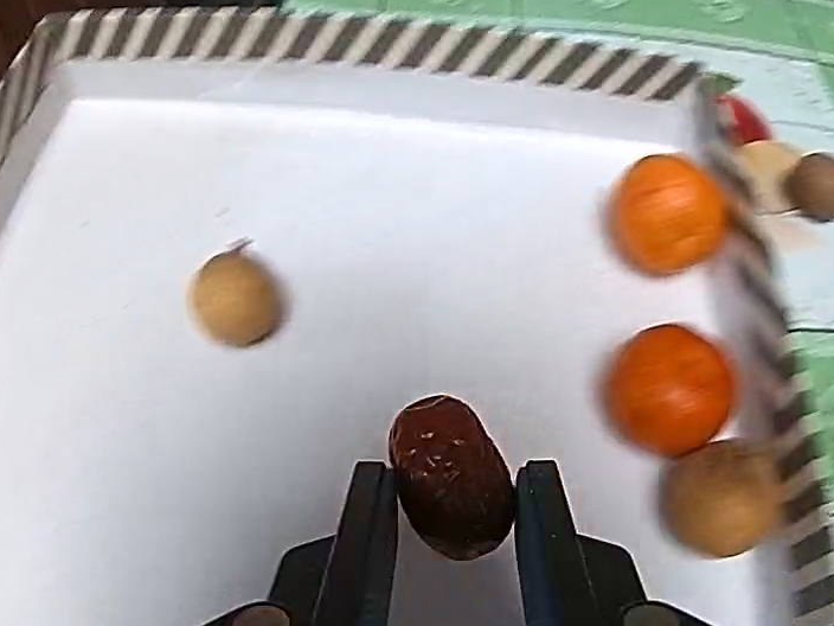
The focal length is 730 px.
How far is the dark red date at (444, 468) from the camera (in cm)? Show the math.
Real size ≈ 2.9 cm
Edges: (412, 403), (487, 553)
Size in the image = √((487 - 412)² + (553 - 403)²) = 168 px
Distance = focal length × real size / size in the image = 730 × 2.9 / 168 = 12.6 cm
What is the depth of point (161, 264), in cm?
19.7
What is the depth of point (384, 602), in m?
0.092
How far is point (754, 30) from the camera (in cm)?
29.6
